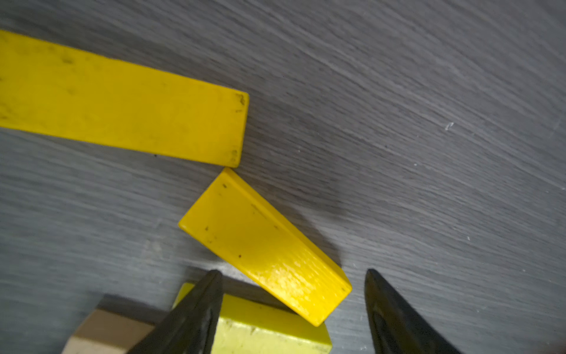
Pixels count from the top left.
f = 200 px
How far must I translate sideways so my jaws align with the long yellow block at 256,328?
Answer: left by 1.6 cm
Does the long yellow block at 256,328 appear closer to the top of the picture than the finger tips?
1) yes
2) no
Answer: 2
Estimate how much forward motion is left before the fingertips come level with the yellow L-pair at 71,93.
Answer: 1.0 cm
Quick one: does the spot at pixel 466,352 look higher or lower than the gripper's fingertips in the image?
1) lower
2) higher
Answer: 1
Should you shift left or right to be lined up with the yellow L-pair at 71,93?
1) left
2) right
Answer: 1
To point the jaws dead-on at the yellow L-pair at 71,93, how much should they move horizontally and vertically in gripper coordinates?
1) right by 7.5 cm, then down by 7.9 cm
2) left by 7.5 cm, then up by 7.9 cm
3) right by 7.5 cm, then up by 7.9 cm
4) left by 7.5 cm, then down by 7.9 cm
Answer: 2
